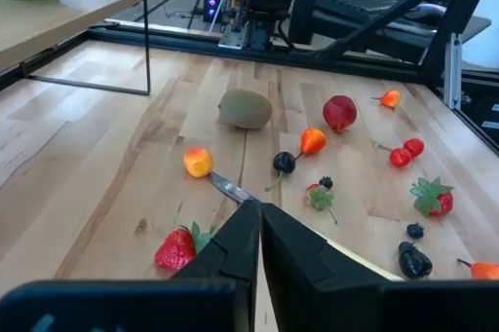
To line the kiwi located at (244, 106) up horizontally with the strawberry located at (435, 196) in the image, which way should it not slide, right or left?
Left.
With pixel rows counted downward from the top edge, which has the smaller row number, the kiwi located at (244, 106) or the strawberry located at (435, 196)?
The kiwi.
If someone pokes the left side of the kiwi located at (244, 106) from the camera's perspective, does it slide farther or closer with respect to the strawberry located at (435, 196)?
Closer.
